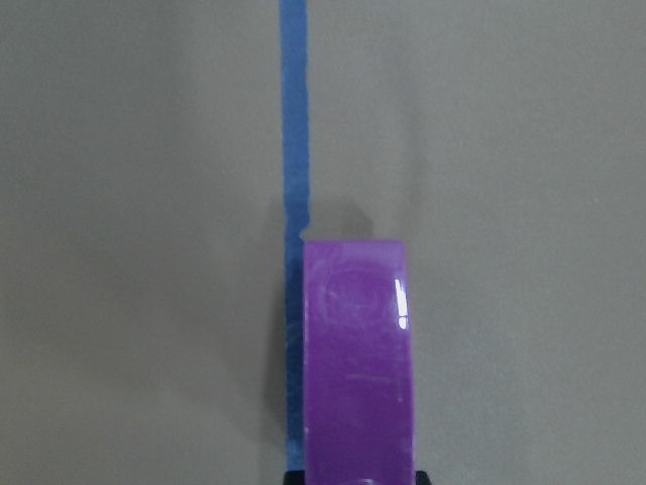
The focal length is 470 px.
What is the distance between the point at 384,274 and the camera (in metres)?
0.144

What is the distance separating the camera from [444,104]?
0.175 metres

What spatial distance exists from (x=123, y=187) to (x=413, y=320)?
0.119 metres

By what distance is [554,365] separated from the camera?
0.608 feet

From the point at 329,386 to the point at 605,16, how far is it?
168mm

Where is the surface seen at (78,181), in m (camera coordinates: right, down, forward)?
(-0.089, -0.023, 0.171)

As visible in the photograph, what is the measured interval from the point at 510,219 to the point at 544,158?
0.087 feet

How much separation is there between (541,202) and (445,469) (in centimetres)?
11.1

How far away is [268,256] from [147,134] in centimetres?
6.2

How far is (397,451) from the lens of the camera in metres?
0.138

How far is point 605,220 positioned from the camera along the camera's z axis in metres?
0.182

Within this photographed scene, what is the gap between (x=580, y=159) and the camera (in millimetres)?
179

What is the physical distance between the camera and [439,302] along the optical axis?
18.1 centimetres

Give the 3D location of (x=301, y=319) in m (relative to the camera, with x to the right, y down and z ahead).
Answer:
(-0.008, 0.028, 0.179)

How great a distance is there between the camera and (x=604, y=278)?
7.22 inches

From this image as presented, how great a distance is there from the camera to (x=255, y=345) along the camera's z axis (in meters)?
0.179

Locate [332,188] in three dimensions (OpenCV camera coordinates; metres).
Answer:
(0.003, -0.021, 0.175)

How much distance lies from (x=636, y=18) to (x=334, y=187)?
0.429 feet
